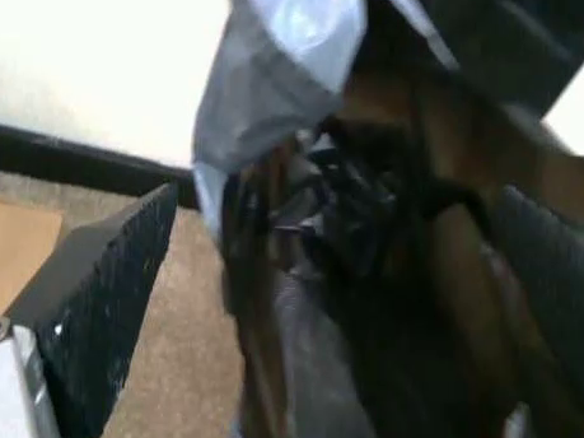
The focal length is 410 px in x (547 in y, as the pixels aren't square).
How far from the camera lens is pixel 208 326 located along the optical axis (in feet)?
1.584

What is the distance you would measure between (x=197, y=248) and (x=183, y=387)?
5.23 inches

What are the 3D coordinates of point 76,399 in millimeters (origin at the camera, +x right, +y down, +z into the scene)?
(-40, 25, 79)

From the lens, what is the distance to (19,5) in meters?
0.359

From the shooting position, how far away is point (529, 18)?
0.346m

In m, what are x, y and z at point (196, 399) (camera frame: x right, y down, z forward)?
(-0.100, 0.142, 0.442)

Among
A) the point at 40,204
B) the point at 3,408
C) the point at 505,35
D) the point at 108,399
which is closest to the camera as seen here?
the point at 3,408

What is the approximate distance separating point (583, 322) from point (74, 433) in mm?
107

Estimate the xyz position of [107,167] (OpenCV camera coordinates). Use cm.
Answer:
(-20.6, -4.4, 46.6)

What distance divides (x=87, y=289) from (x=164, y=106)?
0.372 meters

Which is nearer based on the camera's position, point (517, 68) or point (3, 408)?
point (3, 408)

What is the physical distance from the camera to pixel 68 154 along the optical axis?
44.9 cm

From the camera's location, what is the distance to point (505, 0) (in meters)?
0.338

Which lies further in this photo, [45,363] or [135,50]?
[135,50]

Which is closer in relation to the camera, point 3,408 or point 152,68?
point 3,408

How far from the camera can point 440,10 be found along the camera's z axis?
349mm

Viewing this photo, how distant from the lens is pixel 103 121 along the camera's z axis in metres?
0.433

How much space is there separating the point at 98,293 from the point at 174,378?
0.387 metres

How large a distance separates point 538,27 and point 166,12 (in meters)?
0.332

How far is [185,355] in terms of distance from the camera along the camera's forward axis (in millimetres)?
459

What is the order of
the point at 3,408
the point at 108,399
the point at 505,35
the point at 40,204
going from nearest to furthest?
the point at 3,408 → the point at 108,399 → the point at 505,35 → the point at 40,204

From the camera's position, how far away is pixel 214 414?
44.1 centimetres

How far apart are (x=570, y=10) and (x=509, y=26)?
4.9 centimetres
